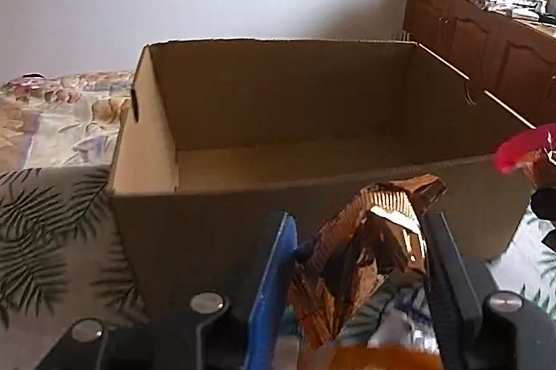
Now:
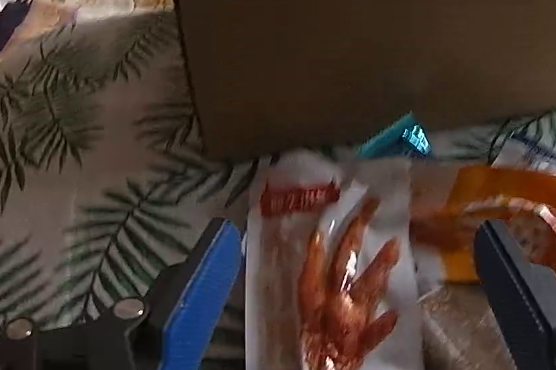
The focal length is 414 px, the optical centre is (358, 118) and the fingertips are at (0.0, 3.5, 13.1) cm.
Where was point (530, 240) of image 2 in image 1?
out of view
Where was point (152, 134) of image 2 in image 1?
[107, 295]
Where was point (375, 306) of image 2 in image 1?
out of view
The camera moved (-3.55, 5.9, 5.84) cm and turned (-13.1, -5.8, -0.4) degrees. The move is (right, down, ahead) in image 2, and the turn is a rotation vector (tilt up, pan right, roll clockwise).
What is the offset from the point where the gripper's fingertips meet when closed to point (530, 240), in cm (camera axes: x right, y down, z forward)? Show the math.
Match in image 1: out of view, so can't triangulate
Depth ≈ 15.4 cm
Right of the camera ≈ 7.1 cm
Down from the camera ≈ 5.0 cm
Offset = (right, down, depth) - fingertips = (7.1, 5.0, 15.4) - (0.0, 3.5, 13.1) = (7.1, 1.5, 2.3) cm
Would closing now pinch that exact spot? no
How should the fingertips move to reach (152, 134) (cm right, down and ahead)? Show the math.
Match in image 1: (107, 295)
Lens distortion: too large to triangulate
Depth ≈ 22.6 cm
Right of the camera ≈ -12.4 cm
Down from the camera ≈ 1.0 cm
Offset = (right, down, depth) - fingertips = (-12.4, 1.0, 22.6) - (0.0, 3.5, 13.1) = (-12.4, -2.5, 9.5) cm
Would closing now pinch that exact spot? no
